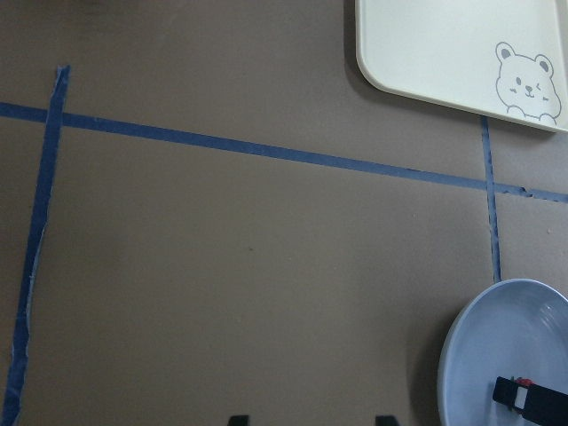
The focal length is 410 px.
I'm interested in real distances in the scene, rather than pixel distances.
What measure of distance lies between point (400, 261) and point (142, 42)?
0.279 m

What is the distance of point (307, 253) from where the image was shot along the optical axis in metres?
0.335

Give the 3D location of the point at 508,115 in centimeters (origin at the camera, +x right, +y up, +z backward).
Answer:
(23.6, 10.5, -43.3)

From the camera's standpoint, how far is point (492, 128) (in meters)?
0.439

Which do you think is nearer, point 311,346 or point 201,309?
point 201,309

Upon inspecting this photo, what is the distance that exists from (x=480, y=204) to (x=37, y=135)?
0.390m

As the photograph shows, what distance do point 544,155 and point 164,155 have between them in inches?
16.20

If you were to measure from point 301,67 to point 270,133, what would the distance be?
0.237 ft

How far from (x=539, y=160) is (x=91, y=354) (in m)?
0.474

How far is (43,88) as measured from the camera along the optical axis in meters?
0.285

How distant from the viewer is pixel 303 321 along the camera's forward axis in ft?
1.062

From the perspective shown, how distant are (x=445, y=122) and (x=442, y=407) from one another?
0.264m

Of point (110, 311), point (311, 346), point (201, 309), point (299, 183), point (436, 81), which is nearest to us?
point (110, 311)

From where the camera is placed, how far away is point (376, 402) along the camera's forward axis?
0.334m

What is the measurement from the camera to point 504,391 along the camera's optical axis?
1.204 ft

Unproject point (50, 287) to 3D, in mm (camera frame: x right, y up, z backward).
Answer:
(-151, -46, -266)

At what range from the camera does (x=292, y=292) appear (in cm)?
32.4

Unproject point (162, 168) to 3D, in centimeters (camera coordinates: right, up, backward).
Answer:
(-9.0, 3.5, -30.5)

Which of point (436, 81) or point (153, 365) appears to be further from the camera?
point (436, 81)

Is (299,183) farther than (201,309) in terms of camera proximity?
Yes

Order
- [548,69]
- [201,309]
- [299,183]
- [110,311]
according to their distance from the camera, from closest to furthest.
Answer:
1. [110,311]
2. [201,309]
3. [299,183]
4. [548,69]

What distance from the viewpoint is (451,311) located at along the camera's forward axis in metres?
0.377

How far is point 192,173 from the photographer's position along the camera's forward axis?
312mm
